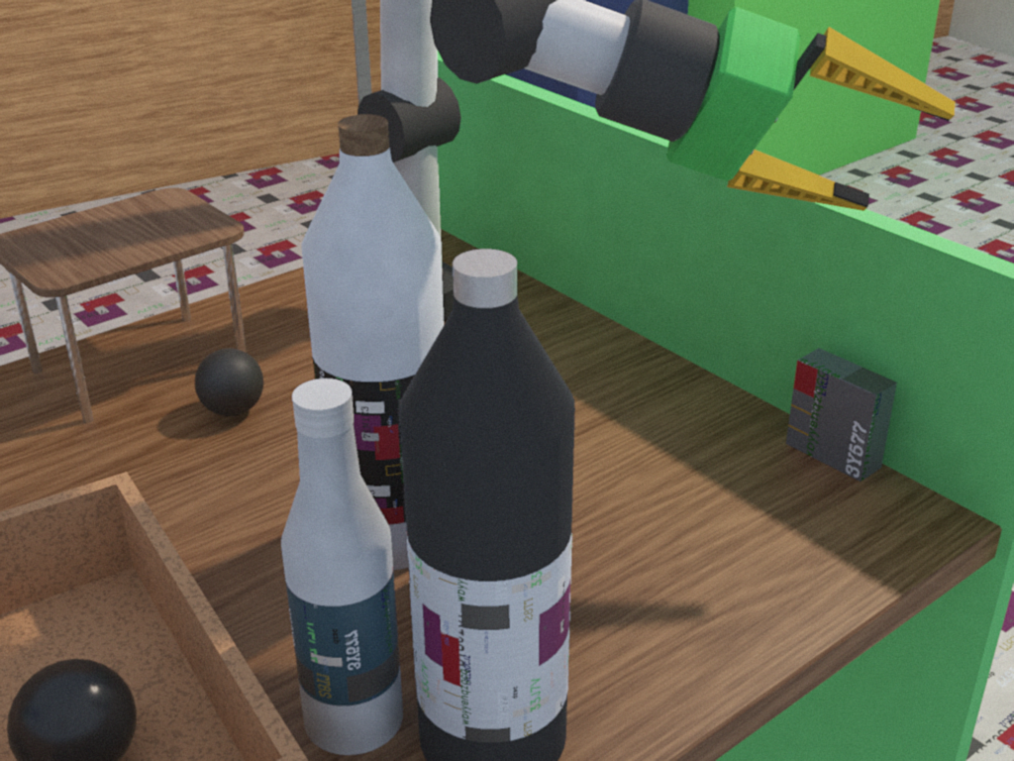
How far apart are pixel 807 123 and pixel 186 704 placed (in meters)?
2.53

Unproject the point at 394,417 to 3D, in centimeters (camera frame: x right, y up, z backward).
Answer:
(-7.3, -2.4, -80.3)

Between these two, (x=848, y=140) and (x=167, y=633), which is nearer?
(x=167, y=633)

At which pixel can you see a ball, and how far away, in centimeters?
(229,381), 100.3 centimeters

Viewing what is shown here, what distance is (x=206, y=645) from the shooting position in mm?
716

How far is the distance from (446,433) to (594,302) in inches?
24.72

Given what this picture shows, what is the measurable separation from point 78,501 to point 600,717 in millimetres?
371

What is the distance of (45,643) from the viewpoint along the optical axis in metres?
0.80

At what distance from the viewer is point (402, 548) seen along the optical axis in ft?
2.82

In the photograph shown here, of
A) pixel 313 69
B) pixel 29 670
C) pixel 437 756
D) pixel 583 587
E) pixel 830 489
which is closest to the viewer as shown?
pixel 437 756

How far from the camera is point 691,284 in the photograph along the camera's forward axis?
1.08 metres

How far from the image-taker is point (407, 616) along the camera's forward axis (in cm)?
82.6

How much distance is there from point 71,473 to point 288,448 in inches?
6.65

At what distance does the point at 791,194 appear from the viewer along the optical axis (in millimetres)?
823

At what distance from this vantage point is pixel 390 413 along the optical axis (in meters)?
0.80

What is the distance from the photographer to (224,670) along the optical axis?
2.270 feet

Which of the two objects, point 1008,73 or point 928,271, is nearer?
point 928,271

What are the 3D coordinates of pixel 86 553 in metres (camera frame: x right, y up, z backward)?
(-0.287, -0.118, -0.841)
